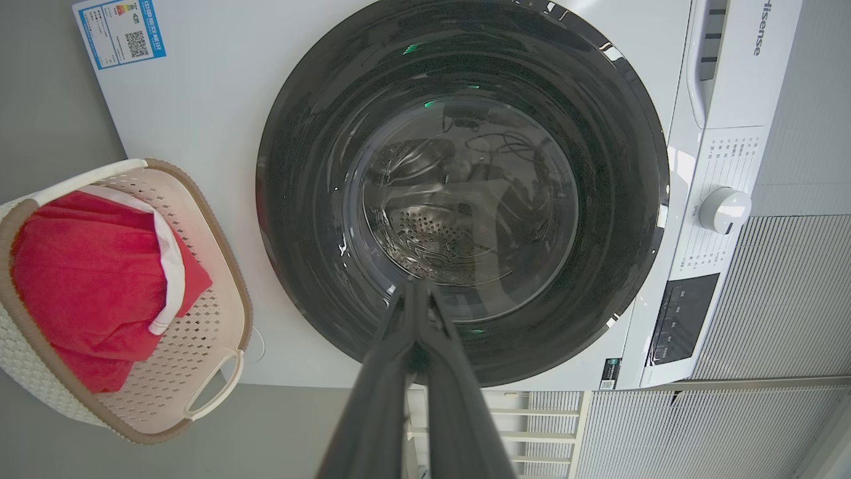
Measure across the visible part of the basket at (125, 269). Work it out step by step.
Real size ≈ 23.3 cm
Endpoints: (125, 160), (125, 437)
Apparent size = 437 - 160 = 277 px
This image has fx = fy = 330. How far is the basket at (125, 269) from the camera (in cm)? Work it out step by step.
Distance from the camera = focal length × real size / apparent size = 330 × 23.3 / 277 = 27.8 cm
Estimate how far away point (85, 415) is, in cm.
25.4
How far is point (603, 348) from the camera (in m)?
0.45
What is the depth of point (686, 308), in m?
0.41
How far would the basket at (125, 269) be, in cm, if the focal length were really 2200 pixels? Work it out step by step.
Distance from the camera = focal length × real size / apparent size = 2200 × 23.3 / 277 = 185.1 cm
